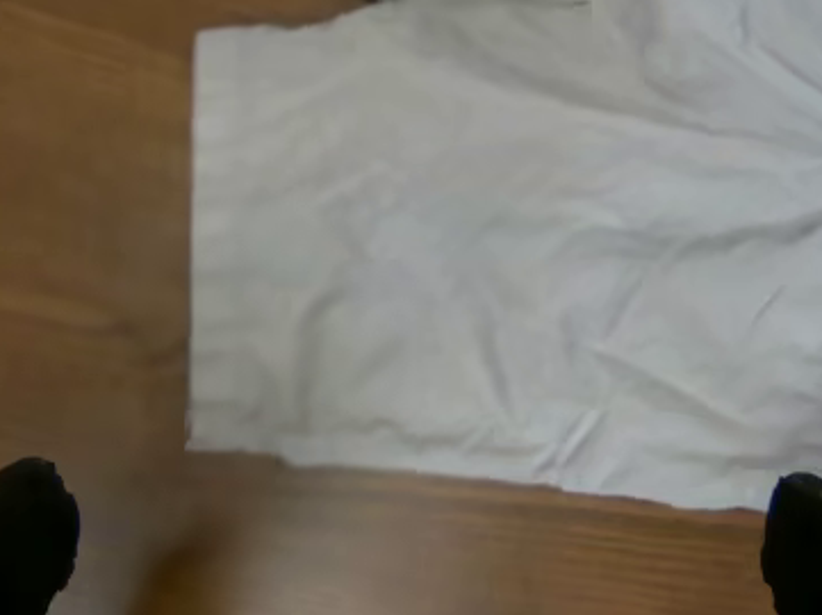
1. If I wanted my jaws lined up with the cloth seen at (586, 183), how far would I slide sideways? (in inches)
4.4 in to the right
2. Tell me the along-axis distance from the gripper's tips to the cloth seen at (586, 183). (in inches)
15.6 in
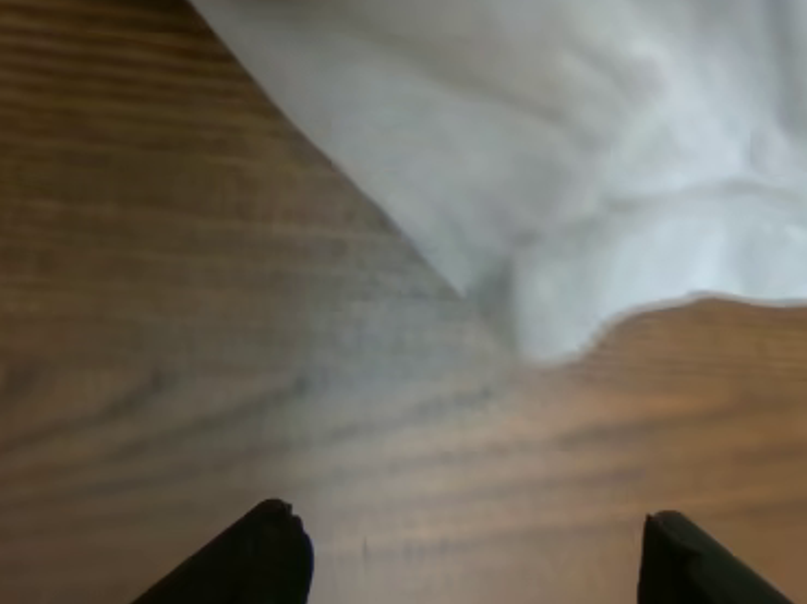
3. If I wanted my jaws lined up with the cloth seen at (788, 99), how far would I slide sideways? (in inches)
2.7 in to the right
4. Tell me the along-axis distance from the gripper's tips to the cloth seen at (788, 99). (in inches)
3.4 in
